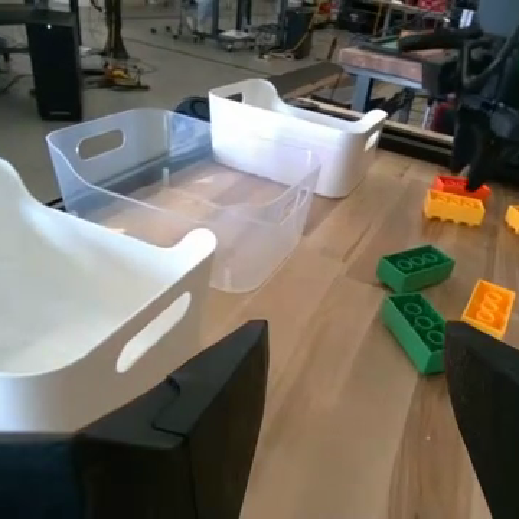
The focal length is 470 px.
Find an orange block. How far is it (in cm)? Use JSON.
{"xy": [486, 315], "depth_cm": 35.5}
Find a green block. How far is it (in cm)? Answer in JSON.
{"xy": [413, 319], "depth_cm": 34.0}
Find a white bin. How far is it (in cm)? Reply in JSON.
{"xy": [28, 312], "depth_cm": 30.6}
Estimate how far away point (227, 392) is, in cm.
7.2
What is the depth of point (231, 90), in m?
0.586
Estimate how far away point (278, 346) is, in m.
0.320
